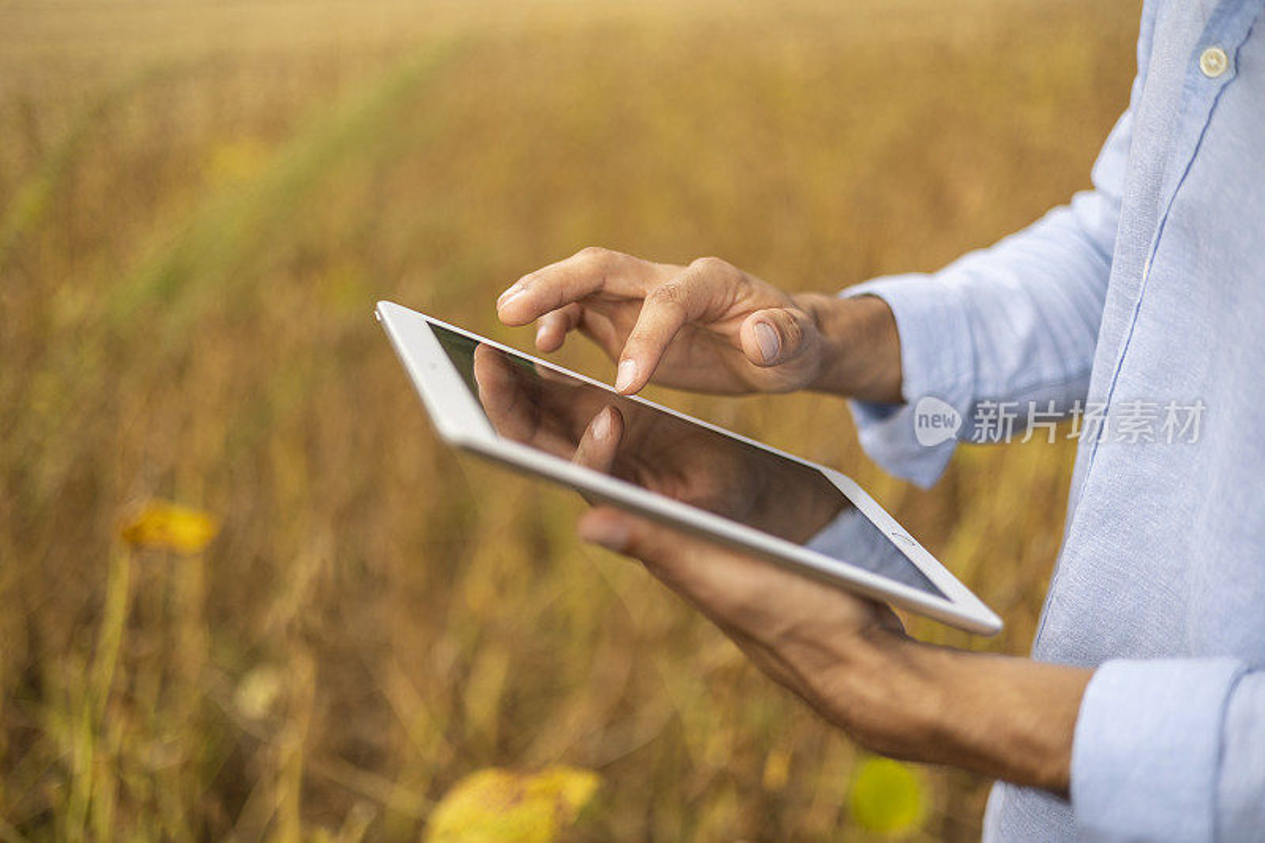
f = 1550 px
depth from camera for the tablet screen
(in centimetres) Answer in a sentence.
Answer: The camera is 61 cm from the tablet screen.
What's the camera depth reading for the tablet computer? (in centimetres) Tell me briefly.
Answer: Around 60 cm.
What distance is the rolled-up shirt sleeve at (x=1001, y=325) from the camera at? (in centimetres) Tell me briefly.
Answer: Depth: 71 cm.
